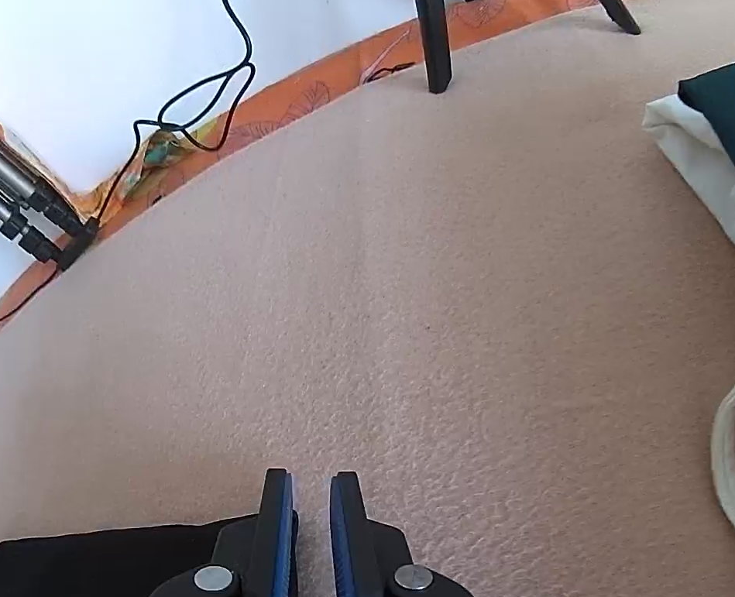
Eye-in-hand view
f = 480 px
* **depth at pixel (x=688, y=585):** 8.7 centimeters
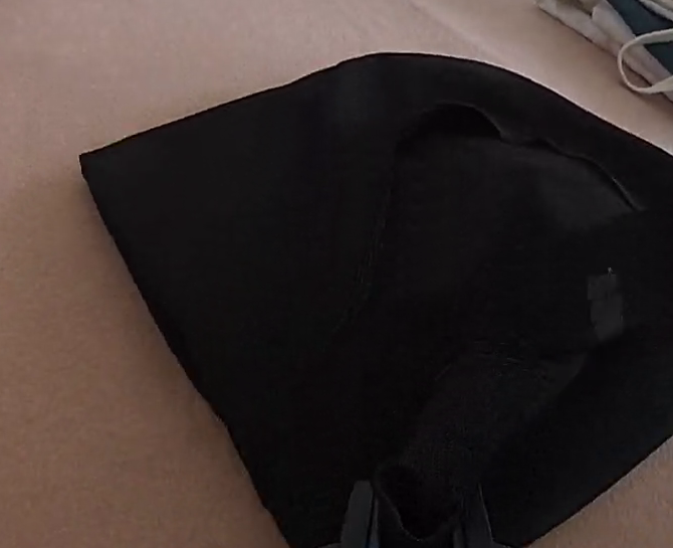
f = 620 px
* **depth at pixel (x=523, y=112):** 24.3 centimeters
